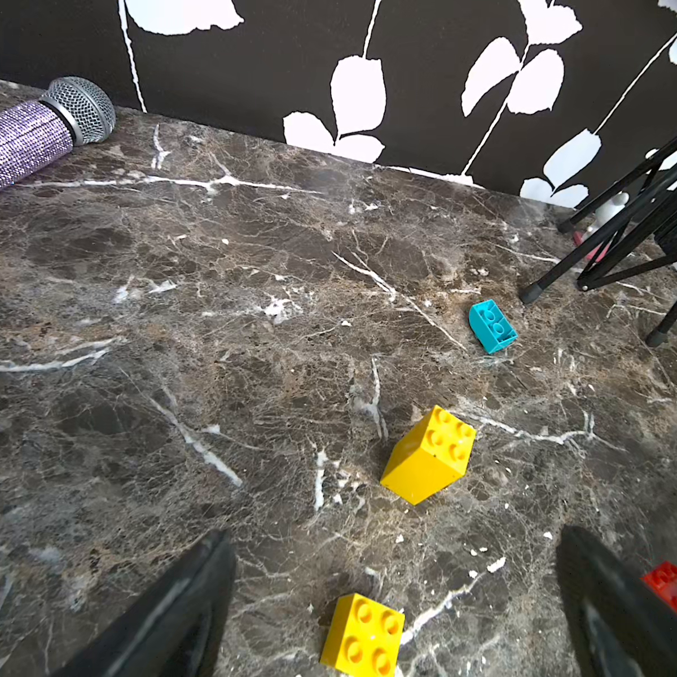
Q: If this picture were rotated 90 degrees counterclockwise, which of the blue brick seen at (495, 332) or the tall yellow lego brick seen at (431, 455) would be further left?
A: the blue brick
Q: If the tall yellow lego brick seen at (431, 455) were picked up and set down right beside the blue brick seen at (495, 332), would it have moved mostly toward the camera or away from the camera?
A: away from the camera
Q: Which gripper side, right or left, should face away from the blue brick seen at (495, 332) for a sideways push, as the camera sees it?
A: left
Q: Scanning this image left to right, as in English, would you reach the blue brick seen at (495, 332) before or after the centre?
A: after
